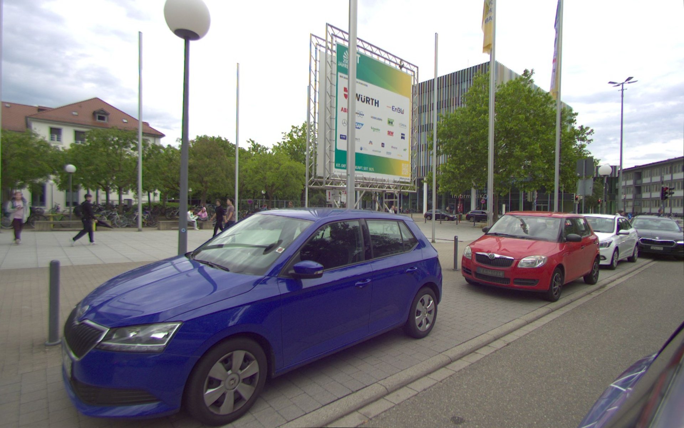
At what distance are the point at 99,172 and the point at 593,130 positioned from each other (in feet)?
101

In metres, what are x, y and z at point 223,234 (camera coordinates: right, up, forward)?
(-1.24, -0.26, 3.86)

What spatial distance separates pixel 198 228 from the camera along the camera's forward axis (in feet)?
70.8

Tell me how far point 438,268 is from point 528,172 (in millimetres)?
18272

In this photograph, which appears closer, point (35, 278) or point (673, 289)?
point (35, 278)

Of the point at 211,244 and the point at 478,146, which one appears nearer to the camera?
the point at 211,244

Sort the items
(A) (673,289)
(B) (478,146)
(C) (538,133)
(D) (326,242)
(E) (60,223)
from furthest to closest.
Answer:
(C) (538,133) > (B) (478,146) > (E) (60,223) > (A) (673,289) > (D) (326,242)

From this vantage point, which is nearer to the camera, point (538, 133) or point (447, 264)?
point (447, 264)

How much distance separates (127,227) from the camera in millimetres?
20873

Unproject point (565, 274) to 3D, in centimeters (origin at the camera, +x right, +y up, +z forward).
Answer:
(406, -111, 628)

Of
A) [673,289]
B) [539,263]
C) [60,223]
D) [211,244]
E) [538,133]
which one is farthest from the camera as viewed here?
[538,133]

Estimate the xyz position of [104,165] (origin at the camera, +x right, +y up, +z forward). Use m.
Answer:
(-13.42, 2.45, 20.36)

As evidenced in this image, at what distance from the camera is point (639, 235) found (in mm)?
11241

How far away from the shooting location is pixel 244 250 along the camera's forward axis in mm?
4099

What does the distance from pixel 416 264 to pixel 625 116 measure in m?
39.6

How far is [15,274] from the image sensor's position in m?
6.62

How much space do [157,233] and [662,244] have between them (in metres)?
20.9

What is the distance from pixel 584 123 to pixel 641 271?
653 inches

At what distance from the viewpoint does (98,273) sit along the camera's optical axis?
7.02m

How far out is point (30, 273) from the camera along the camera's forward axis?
679cm

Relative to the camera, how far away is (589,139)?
904 inches

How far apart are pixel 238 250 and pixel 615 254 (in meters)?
10.3

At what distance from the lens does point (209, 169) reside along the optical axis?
2496cm
